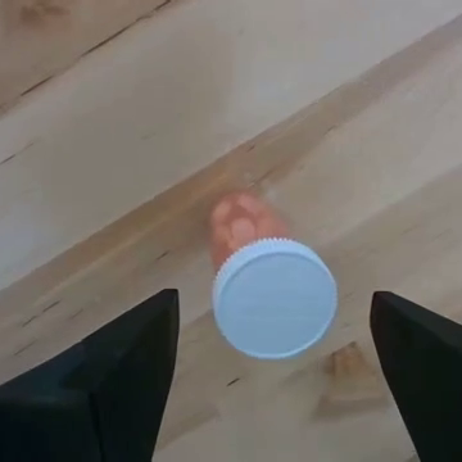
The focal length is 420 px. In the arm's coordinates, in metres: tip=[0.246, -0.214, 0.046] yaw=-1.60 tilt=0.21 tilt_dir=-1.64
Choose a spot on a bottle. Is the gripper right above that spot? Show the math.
Bottle: at (275, 284)
Going straight down, the gripper lands at: (278, 307)
Gap right in the picture ≈ -0.005 m
Gap up in the picture ≈ 0.015 m
Picture right, in the arm's axes = (cos(yaw), sin(yaw)) = (cos(-1.60), sin(-1.60)) = (-0.029, -1.000)
Picture up, in the arm's axes = (-sin(yaw), cos(yaw)) = (1.000, -0.029)
Move = gap right × picture right + gap up × picture up = -0.005 × (-0.029, -1.000) + 0.015 × (1.000, -0.029) = (0.015, 0.005) m
Goal = tip + move = (0.246, -0.214) + (0.015, 0.005) = (0.261, -0.209) m
Distance to move = √(0.015² + 0.005²) = 0.016 m
Lined up (within 0.02 m)? 0.016 < 0.02, so yes
